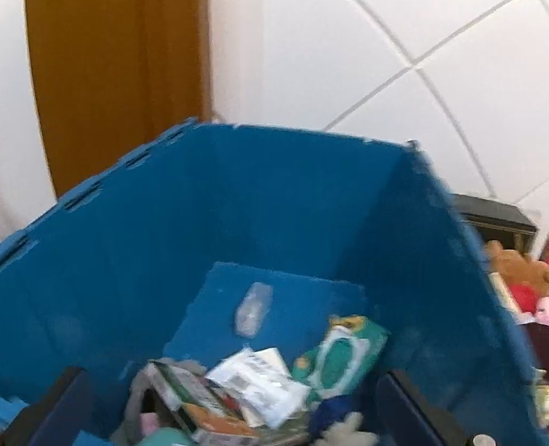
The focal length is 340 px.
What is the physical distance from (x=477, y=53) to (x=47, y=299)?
866 mm

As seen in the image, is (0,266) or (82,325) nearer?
(0,266)

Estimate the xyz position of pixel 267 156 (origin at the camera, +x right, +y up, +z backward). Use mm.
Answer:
(-10, 119, -604)

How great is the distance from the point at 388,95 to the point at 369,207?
0.890 ft

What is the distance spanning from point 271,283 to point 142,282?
29.2 centimetres

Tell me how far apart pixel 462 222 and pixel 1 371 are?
1.408 feet

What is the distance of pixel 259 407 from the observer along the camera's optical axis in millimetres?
355

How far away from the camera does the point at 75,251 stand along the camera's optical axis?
300 mm

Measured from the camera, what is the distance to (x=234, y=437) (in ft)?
1.002

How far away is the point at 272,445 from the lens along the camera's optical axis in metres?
0.327

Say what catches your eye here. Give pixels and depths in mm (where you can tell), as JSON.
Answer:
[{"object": "green wipes packet", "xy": [342, 354], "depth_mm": 412}, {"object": "clear plastic wrapper", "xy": [253, 307]}, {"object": "brown wooden post", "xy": [116, 16], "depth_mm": 535}]

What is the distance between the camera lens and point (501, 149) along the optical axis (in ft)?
2.211

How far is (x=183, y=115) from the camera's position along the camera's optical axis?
0.661 m

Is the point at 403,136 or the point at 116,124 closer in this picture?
the point at 116,124

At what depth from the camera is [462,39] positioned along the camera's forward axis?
0.585 metres

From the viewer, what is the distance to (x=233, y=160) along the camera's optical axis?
61.9 centimetres

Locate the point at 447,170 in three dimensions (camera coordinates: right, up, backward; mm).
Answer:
(409, 133, -729)

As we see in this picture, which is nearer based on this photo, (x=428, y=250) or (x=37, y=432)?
(x=37, y=432)
